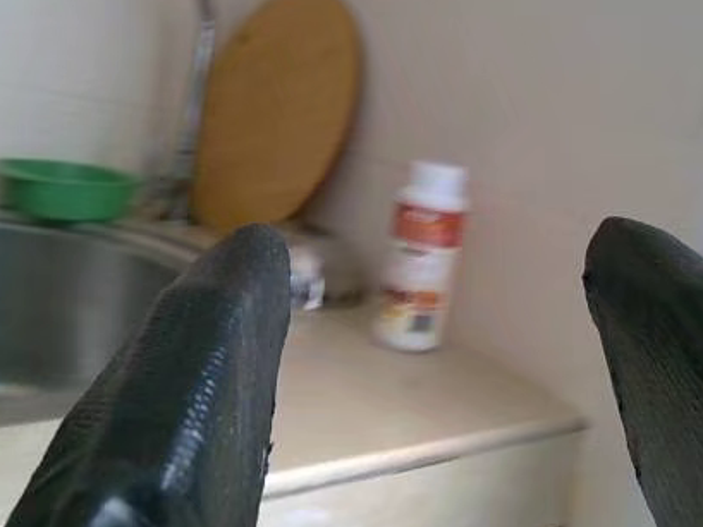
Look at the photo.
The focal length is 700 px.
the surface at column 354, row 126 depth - 67.4 cm
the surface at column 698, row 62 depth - 39.7 cm
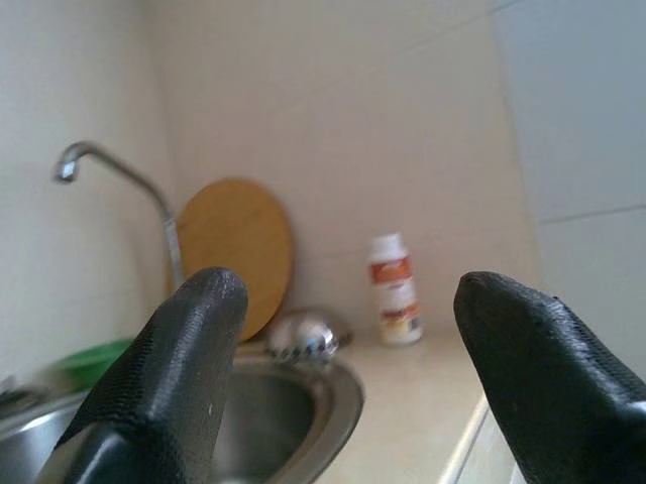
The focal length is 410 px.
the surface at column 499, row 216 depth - 50.6 cm
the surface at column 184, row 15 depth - 80.9 cm
